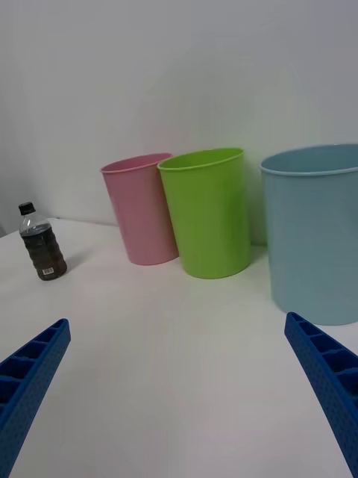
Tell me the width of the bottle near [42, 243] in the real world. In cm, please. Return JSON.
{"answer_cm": 6.5}
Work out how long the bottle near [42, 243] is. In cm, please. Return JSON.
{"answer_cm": 18.0}
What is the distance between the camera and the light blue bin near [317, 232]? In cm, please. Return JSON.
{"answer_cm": 33.5}
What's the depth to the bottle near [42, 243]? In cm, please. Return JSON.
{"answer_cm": 62.7}
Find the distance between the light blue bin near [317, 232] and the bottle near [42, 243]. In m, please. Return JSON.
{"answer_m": 0.536}
